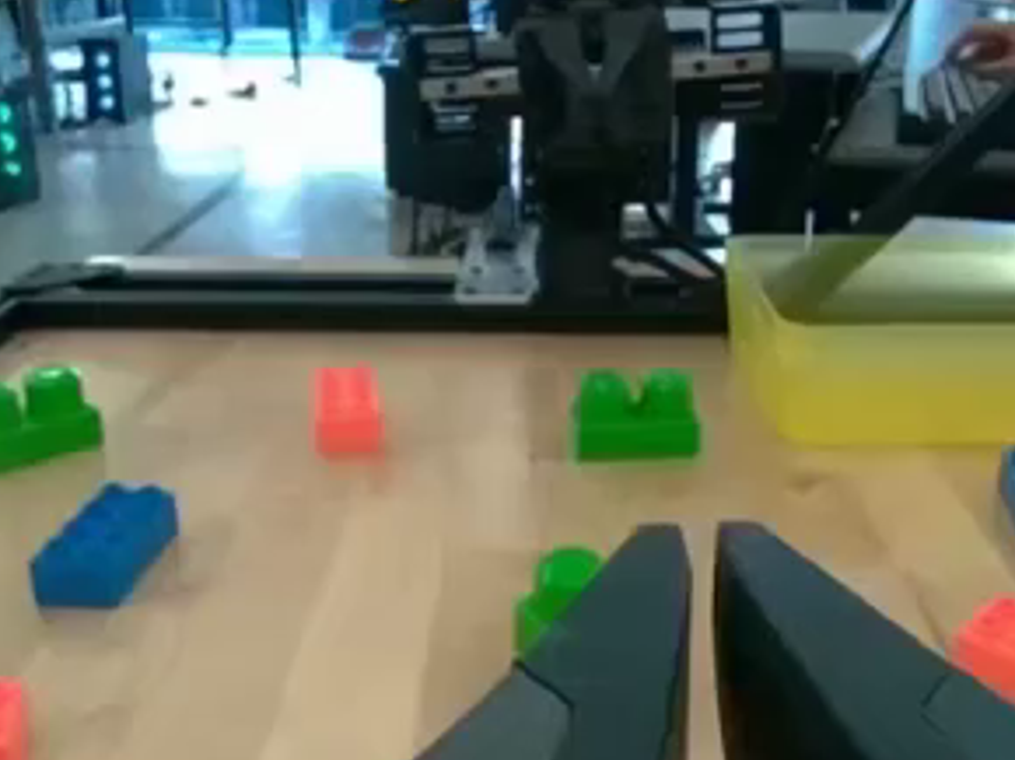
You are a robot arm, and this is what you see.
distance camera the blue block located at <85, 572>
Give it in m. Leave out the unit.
0.425
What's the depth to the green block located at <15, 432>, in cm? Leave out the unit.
53.6
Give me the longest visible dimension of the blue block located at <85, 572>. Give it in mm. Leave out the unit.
64
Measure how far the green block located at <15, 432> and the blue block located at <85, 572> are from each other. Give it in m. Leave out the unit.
0.147
